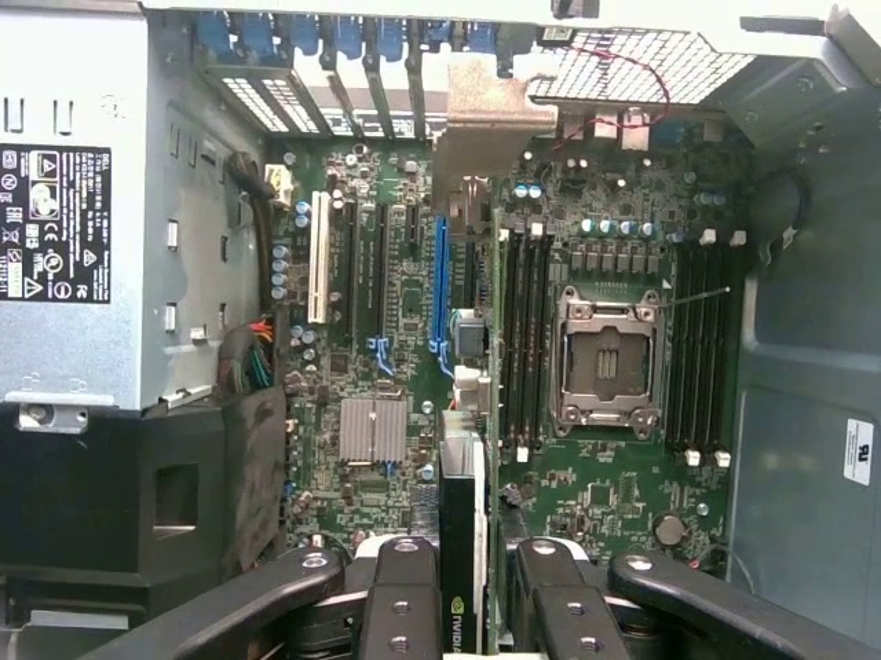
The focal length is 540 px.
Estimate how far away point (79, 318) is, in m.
0.224
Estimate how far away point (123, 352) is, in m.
0.225
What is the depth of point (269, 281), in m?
0.364
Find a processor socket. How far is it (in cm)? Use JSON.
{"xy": [607, 356], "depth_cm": 36.8}
